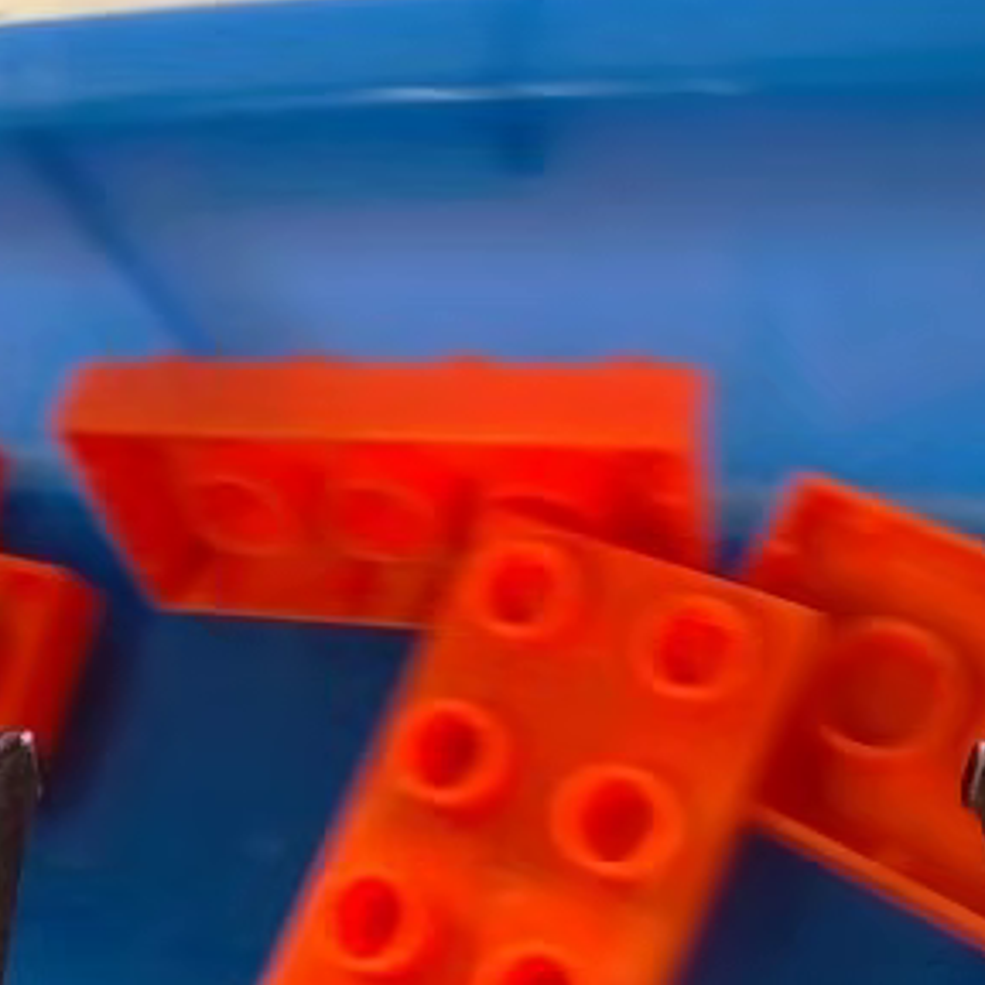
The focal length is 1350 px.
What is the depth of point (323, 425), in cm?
12.7
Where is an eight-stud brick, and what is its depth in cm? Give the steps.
Location: (524, 897)
Endpoints: (347, 810), (683, 972)
Apparent size = √((683 - 347)² + (972 - 810)²) = 373 px
Actual size ≈ 3.2 cm
Distance = focal length × actual size / apparent size = 1350 × 3.2 / 373 = 11.6 cm
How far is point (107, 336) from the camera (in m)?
0.144
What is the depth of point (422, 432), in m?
0.123
